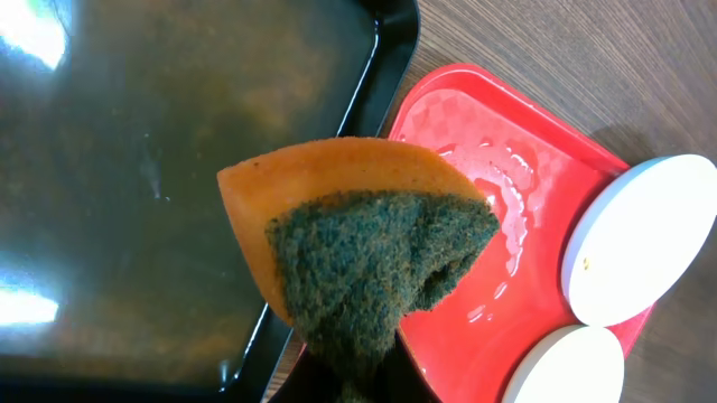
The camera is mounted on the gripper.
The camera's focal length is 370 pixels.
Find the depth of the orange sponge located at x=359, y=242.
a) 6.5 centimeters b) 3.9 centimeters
a) 6.5 centimeters

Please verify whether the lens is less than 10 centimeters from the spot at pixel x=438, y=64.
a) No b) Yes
a) No

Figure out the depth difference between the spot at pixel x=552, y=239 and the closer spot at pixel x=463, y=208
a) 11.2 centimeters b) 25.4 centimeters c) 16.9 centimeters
b) 25.4 centimeters

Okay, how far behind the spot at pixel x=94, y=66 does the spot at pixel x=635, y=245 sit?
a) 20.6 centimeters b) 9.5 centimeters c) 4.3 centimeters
a) 20.6 centimeters

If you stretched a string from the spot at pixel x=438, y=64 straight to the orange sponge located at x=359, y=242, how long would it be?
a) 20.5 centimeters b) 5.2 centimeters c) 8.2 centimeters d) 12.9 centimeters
a) 20.5 centimeters

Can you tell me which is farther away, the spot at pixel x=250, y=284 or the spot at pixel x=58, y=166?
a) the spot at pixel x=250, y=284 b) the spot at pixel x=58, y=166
a) the spot at pixel x=250, y=284

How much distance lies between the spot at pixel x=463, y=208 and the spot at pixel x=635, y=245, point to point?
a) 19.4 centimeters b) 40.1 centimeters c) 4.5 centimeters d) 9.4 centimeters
b) 40.1 centimeters

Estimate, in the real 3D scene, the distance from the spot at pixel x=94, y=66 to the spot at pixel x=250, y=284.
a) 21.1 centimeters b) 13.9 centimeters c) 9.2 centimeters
b) 13.9 centimeters

